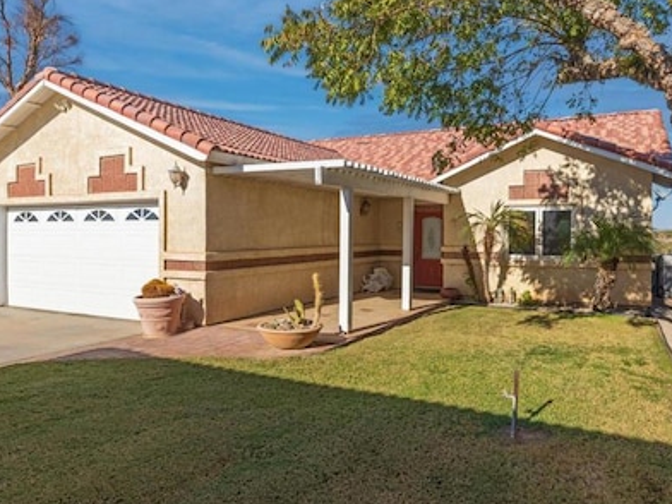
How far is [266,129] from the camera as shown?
17.0 m

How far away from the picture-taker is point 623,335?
10.0 meters

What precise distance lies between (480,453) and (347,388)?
233 cm

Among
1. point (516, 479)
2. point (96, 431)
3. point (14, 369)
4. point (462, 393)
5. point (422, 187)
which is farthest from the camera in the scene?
point (422, 187)

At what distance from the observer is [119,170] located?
37.7 ft

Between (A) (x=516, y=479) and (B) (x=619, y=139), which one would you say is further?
(B) (x=619, y=139)

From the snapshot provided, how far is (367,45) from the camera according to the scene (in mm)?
6816

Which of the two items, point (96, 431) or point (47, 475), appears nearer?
point (47, 475)

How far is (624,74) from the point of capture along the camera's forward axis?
635 centimetres

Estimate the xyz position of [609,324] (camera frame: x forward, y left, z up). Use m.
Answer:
(11.08, -5.87, -1.56)

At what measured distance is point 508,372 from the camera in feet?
24.4

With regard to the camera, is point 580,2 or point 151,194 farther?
point 151,194

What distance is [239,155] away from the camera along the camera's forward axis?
10.6m

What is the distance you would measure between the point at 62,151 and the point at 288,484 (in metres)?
10.8

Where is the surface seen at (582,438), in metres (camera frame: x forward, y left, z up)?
(5.07, -2.40, -1.81)

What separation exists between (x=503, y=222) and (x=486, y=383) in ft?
25.0

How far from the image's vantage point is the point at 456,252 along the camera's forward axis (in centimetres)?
1497

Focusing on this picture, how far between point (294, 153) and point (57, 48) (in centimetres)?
1892

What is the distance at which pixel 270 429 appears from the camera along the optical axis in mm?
5382

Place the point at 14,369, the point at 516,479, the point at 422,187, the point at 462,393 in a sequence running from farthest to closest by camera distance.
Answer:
the point at 422,187, the point at 14,369, the point at 462,393, the point at 516,479

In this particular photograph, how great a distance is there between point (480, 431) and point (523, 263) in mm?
9591

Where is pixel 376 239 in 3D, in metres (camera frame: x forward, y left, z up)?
(16.74, -1.30, 0.41)

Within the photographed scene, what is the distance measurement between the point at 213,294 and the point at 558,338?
21.6ft
